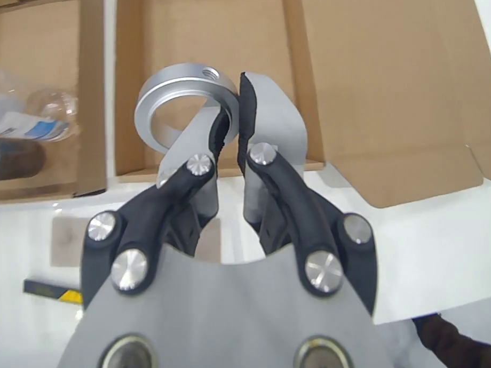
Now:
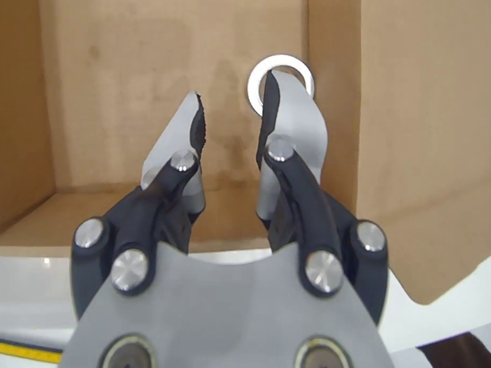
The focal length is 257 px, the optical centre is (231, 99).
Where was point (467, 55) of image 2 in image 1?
[390, 65]
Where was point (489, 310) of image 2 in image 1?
out of view
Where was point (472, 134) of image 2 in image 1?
[409, 113]
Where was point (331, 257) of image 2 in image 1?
on the gripper
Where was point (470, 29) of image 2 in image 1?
[390, 50]
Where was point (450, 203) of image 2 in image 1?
[400, 157]
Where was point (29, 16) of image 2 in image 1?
[139, 67]
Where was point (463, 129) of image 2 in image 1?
[399, 110]
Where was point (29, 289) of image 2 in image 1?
hidden
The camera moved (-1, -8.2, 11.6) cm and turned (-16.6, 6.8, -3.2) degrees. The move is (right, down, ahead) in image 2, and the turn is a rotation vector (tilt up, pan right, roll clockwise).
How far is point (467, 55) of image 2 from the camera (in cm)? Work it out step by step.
In image 1: (390, 65)
Lens distortion: too large to triangulate
Estimated depth ≈ 16.6 cm
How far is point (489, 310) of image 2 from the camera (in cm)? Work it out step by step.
In image 1: out of view, so can't triangulate
Estimated depth ≈ 23.9 cm
